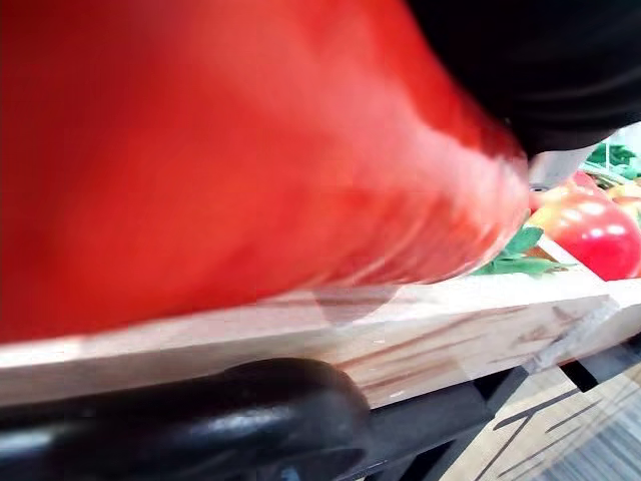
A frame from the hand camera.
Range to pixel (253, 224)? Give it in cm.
about 5.3 cm
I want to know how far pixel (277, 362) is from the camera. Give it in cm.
about 7.1 cm
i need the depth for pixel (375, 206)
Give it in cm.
about 6.0 cm
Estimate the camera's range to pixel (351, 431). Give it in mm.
about 72 mm
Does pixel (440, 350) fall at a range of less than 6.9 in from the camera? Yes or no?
yes
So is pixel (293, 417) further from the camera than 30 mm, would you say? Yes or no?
yes
